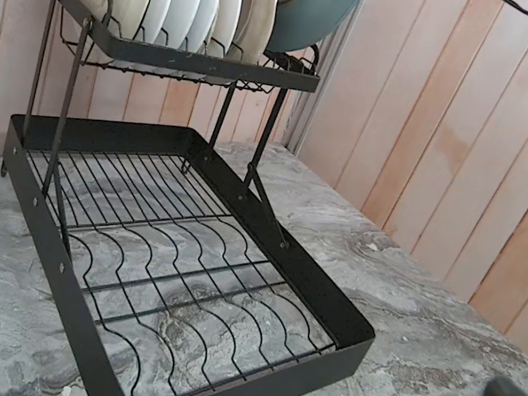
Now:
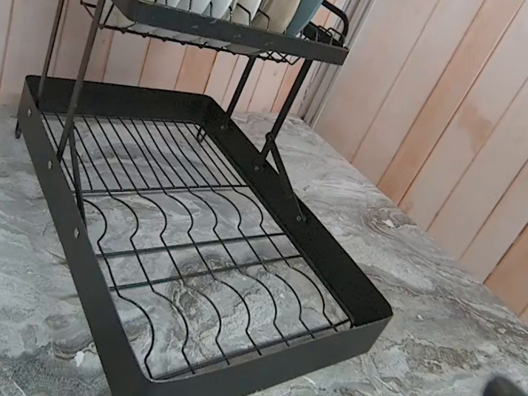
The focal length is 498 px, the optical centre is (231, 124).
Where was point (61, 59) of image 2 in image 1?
[45, 97]
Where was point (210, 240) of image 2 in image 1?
[195, 270]
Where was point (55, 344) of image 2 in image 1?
[42, 380]
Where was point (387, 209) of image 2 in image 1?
[371, 233]
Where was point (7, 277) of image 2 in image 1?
out of view
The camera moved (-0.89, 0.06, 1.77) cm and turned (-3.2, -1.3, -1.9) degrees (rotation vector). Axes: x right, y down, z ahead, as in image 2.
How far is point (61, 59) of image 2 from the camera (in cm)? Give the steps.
In image 1: (45, 97)
Lens distortion: small
Corrected for the turn = (45, 97) rotated by (3.2, 1.3, 1.9) degrees = (58, 63)
Parallax in y = 63 - 59 = 4 px, too small to triangulate
Depth ≈ 71.3 cm
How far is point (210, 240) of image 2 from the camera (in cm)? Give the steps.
In image 1: (195, 270)
Lens distortion: small, but non-square pixels can throw off triangulation
Depth ≈ 58.6 cm
